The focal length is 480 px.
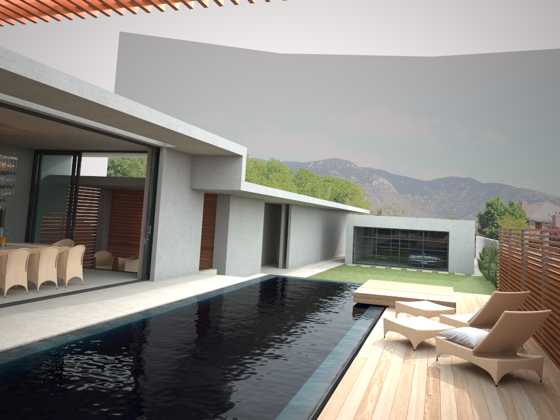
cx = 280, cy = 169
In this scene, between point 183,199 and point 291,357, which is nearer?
point 291,357

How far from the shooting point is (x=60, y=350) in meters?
5.71

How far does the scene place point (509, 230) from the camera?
1079cm

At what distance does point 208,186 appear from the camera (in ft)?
42.7

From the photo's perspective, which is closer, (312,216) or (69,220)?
(69,220)

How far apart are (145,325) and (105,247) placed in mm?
10964

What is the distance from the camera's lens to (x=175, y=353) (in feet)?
19.2

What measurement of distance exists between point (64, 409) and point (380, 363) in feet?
11.6

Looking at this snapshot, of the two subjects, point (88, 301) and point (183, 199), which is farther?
point (183, 199)

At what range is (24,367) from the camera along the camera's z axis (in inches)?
198

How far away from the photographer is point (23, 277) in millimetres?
8866

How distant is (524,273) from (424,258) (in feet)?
59.4

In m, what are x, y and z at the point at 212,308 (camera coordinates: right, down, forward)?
(-1.22, 2.51, 8.71)

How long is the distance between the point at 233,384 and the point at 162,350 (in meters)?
1.43

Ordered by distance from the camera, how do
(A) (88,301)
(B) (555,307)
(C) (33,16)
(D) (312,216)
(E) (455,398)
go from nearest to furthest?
(C) (33,16) < (E) (455,398) < (B) (555,307) < (A) (88,301) < (D) (312,216)

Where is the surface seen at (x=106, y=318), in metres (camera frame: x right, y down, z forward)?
(-2.68, 2.30, 7.45)

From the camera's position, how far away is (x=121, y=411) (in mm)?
4088

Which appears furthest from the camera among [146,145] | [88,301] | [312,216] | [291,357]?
[312,216]

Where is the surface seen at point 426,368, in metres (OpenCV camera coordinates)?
(1.75, 2.38, 5.78)

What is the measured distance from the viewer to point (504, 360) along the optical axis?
5282mm

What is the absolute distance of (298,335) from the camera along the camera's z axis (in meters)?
7.07

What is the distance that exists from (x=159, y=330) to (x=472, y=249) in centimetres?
2197

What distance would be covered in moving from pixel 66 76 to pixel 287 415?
5226mm
